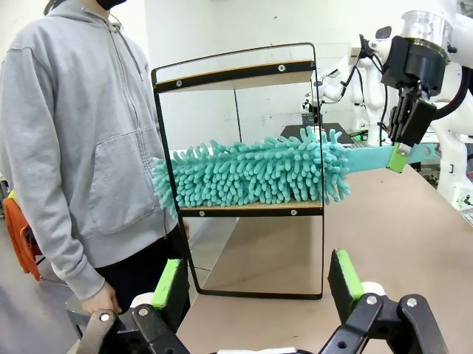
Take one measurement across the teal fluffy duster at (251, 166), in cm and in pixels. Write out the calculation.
Physical span: about 24.3 cm
Edges: (173, 169), (347, 164)
Span in pixels = sqrt((347 - 173)^2 + (169 - 164)^2) = 174 px
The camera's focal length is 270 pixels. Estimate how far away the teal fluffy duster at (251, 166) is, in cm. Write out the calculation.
Distance = focal length * physical span / span in pixels = 270 * 24.3 / 174 = 37.7 cm
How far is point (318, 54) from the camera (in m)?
3.093
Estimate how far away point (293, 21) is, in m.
3.012
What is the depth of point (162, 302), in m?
0.103
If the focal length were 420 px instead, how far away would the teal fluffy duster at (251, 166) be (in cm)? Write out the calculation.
Distance = focal length * physical span / span in pixels = 420 * 24.3 / 174 = 58.7 cm
